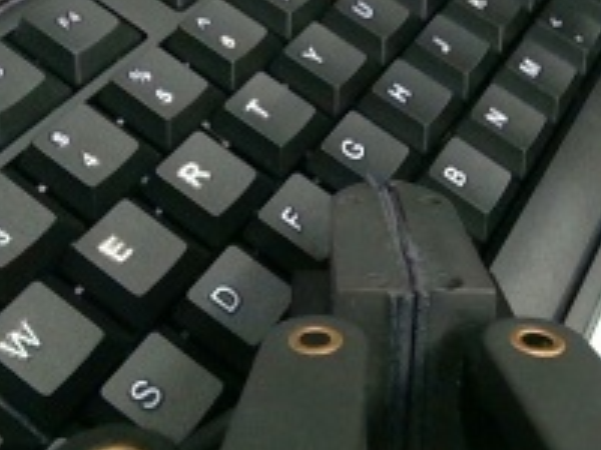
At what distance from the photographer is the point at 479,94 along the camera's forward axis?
0.477 ft

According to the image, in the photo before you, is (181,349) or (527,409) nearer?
(527,409)

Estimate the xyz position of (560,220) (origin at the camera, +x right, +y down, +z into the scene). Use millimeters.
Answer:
(52, -1, 127)

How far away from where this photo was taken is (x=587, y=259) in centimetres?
12.7

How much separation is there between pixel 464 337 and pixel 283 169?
5.9cm

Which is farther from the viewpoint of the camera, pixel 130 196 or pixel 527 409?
pixel 130 196

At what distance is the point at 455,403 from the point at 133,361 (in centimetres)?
4.9

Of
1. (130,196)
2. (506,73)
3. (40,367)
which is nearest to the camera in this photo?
(40,367)

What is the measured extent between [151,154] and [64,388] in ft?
0.141

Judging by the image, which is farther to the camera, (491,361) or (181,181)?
(181,181)

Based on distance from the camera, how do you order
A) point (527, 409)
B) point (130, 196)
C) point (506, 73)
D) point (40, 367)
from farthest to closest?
point (506, 73), point (130, 196), point (40, 367), point (527, 409)

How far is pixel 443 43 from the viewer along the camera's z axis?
14.3 centimetres

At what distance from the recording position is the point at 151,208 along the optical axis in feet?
0.377

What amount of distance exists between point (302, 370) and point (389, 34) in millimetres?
98

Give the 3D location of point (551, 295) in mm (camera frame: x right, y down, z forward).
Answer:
(46, 13, 119)

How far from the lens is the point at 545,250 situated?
0.404ft

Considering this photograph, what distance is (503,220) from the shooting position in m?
0.130

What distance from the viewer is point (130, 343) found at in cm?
10.4

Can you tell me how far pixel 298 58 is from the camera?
0.132 metres

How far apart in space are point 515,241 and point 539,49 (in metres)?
0.053

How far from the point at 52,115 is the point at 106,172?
0.018 metres

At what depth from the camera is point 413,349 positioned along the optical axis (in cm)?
7.3

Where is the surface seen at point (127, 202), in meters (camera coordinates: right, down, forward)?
(-0.029, -0.004, 0.111)
